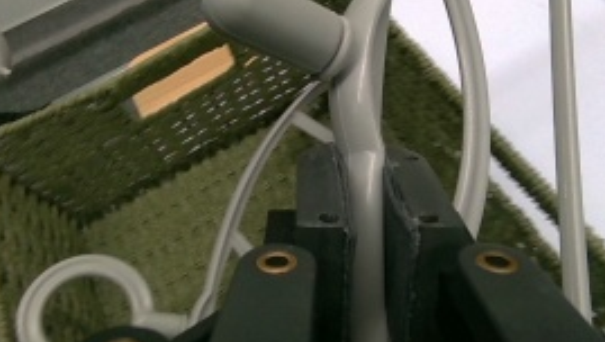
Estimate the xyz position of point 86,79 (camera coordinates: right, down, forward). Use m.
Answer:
(-0.587, -0.248, 1.314)

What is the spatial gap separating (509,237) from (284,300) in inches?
9.80

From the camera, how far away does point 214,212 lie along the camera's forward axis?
36.3 centimetres

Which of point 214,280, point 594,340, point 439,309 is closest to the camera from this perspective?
point 594,340

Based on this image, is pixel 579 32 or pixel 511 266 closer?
pixel 511 266

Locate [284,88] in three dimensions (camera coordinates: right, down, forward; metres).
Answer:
(-0.014, -0.066, 0.386)

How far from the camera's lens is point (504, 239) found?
28.7 centimetres

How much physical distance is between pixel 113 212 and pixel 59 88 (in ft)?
3.62

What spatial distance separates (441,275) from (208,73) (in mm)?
394

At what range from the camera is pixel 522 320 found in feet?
0.20

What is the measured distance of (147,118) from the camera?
1.118ft

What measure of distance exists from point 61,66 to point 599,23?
4.398 ft

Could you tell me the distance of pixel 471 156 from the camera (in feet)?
0.47

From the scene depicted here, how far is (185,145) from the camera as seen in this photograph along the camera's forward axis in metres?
0.38

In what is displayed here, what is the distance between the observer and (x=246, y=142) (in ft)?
1.26

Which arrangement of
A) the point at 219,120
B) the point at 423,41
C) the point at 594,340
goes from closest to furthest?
the point at 594,340 < the point at 219,120 < the point at 423,41

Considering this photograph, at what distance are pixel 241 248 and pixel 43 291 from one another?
0.415 ft

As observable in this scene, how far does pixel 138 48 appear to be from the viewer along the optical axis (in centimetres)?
133.3

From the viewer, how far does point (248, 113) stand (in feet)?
1.27

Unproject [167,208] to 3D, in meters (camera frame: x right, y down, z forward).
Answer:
(-0.102, 0.028, 0.370)

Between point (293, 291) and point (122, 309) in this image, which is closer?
point (293, 291)

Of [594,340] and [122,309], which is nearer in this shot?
[594,340]

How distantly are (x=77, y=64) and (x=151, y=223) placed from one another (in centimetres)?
115.9
